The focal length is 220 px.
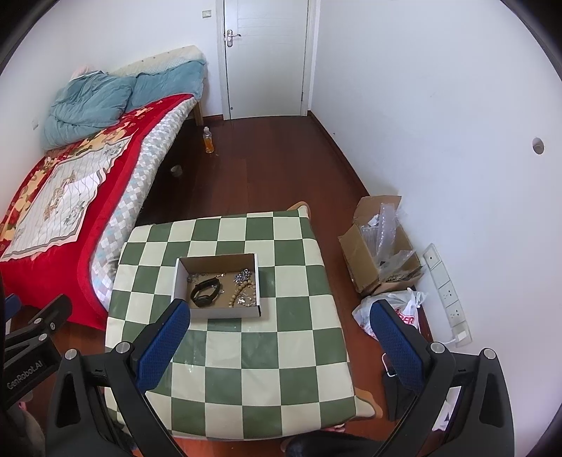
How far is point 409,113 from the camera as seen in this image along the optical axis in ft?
2.36

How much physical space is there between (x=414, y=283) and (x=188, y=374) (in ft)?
3.05

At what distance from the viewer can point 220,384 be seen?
0.35 m

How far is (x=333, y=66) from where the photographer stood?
1313 millimetres

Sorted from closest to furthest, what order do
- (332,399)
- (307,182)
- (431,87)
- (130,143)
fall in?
(332,399) → (431,87) → (130,143) → (307,182)

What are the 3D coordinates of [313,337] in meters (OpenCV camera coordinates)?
(0.071, 0.205, 0.416)

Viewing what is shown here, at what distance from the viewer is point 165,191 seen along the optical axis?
4.384ft

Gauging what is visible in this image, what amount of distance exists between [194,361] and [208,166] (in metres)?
1.44

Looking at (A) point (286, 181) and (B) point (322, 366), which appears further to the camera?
(A) point (286, 181)

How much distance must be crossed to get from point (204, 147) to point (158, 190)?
60.7 cm

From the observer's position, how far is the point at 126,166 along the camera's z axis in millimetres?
718

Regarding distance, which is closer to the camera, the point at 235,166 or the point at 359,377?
the point at 359,377

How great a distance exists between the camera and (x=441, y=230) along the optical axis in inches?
26.59

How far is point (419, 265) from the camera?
789 millimetres

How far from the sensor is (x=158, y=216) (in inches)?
47.25

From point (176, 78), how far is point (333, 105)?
55.43 inches

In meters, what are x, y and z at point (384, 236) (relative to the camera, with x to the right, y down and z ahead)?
(0.495, -0.014, 0.933)

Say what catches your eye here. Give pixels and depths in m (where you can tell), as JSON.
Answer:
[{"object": "plastic bag", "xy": [404, 310], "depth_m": 0.632}, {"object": "green-and-cream checkered table", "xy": [246, 368], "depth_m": 0.372}, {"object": "small open cardboard box", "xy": [225, 311], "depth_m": 0.398}, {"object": "red blanket", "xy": [108, 208], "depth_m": 0.578}, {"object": "wooden bead bracelet", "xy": [240, 289]}, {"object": "bottle", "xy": [208, 140], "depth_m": 1.546}]
